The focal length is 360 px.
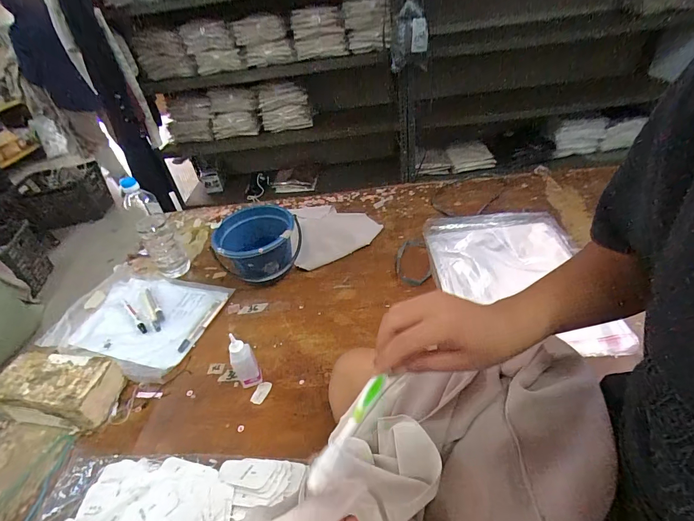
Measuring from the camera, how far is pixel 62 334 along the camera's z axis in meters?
0.772

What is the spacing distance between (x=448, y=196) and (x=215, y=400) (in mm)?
800

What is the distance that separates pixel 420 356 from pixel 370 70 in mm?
2173

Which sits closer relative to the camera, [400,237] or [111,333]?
[111,333]

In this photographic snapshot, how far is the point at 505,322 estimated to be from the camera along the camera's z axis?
310mm

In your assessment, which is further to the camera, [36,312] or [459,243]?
[36,312]

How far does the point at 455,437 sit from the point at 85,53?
2.006 metres

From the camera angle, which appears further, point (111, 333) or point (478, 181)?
point (478, 181)

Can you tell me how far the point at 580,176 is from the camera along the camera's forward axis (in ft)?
3.457

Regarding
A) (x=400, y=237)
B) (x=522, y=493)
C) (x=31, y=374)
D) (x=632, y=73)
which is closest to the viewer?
(x=522, y=493)

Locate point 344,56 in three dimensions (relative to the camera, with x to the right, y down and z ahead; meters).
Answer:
(-0.013, -1.009, 1.778)

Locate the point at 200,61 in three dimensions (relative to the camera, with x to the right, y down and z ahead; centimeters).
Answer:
(-65.7, -89.2, 160.5)

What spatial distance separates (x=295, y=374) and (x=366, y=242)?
16.26 inches

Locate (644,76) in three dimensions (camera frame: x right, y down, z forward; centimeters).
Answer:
(168.4, -104.0, 203.2)

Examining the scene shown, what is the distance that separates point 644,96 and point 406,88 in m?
1.436

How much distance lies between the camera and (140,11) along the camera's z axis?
4.518 feet

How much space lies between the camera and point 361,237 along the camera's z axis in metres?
0.972

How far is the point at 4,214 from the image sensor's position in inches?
78.81

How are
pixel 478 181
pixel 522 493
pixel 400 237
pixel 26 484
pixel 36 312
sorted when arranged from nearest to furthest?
pixel 522 493 → pixel 26 484 → pixel 400 237 → pixel 478 181 → pixel 36 312

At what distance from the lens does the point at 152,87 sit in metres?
1.774

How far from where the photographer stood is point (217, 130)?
6.358 ft

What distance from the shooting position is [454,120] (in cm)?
205.3

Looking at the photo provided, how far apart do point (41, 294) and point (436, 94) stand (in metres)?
2.369
